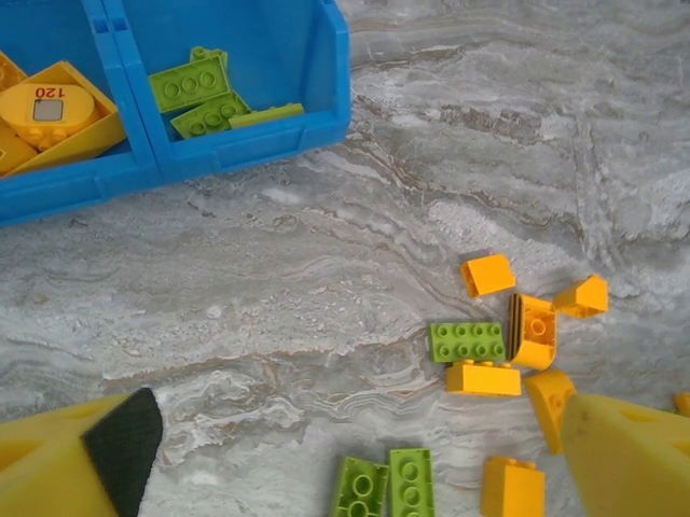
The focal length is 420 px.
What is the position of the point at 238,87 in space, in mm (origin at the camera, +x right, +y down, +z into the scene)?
(-104, -160, 393)

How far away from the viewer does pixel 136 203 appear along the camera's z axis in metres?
0.34

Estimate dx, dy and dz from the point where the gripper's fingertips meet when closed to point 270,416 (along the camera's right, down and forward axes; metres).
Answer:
(-0.060, 0.080, 0.214)

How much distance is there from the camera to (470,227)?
0.40 m

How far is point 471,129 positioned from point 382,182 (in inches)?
4.92

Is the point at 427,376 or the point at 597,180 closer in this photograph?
the point at 427,376

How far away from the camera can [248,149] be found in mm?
325

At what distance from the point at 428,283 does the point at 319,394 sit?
13.2 centimetres

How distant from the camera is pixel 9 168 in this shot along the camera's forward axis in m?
0.30

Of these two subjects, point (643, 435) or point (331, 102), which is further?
point (331, 102)

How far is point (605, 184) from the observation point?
0.46m

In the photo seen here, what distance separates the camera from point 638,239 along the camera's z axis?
17.28 inches

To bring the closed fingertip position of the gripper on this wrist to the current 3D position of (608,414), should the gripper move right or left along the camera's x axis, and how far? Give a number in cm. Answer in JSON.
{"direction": "right", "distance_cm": 4.6}

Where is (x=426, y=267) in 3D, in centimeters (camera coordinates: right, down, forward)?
(6.7, 0.8, 37.5)

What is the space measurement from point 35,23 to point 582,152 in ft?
1.80

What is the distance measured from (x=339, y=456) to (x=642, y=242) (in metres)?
0.38

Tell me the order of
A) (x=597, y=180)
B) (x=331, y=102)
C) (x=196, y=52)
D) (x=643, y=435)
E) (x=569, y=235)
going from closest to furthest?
(x=643, y=435) < (x=331, y=102) < (x=196, y=52) < (x=569, y=235) < (x=597, y=180)

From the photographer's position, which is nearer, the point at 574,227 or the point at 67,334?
the point at 67,334

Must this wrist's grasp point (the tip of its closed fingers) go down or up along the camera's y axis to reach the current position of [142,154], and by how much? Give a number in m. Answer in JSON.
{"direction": "up", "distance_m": 0.107}

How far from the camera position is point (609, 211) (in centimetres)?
44.3

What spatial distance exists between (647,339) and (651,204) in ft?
0.52

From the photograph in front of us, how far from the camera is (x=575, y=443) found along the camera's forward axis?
8.7 centimetres

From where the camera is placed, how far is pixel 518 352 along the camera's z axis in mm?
345

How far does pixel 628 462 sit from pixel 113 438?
3.59 inches

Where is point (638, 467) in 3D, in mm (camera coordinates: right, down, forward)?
(47, 34, 68)

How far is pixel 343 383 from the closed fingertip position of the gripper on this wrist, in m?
0.24

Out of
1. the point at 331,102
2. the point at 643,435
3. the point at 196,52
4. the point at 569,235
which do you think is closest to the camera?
the point at 643,435
